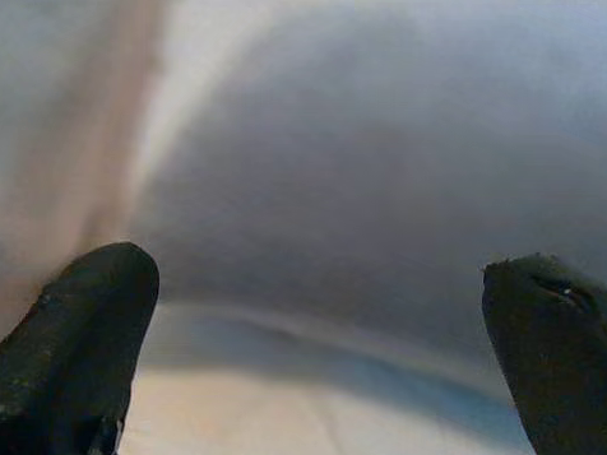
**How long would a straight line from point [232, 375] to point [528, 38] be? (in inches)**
Roughly 8.0 in

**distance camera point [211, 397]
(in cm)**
Roughly 26.6 cm

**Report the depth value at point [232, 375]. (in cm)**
Roughly 27.2 cm

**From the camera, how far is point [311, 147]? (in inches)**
Roughly 7.7 in

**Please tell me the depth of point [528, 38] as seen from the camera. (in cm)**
Roughly 18.1 cm

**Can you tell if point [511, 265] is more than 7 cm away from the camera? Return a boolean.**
True

